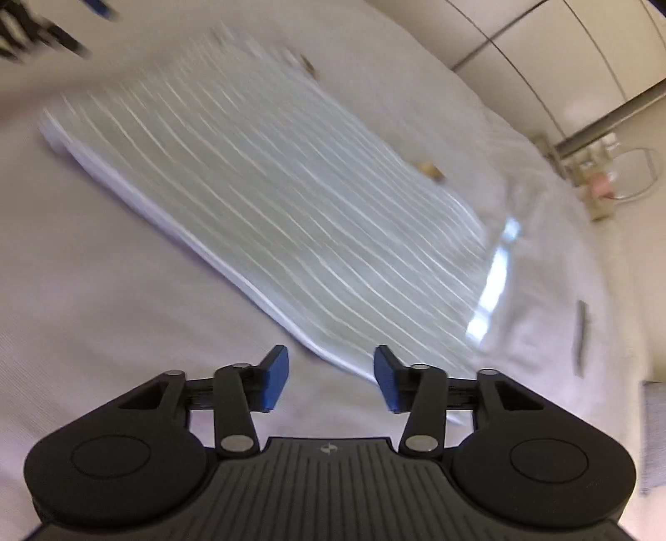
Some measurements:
- Pick the nearer of the spot at pixel [190, 372] and the spot at pixel [256, 358].
A. the spot at pixel [256, 358]
B. the spot at pixel [190, 372]
- B.
- Work out how far the spot at pixel [81, 134] is from the camera's viewpoint.
A. 34.0 cm
B. 118.0 cm
C. 63.3 cm
D. 18.2 cm
- D.
- distance camera the spot at pixel [206, 80]
A. 27.6 cm
B. 69.0 cm
C. 43.7 cm
D. 17.5 cm
- A.
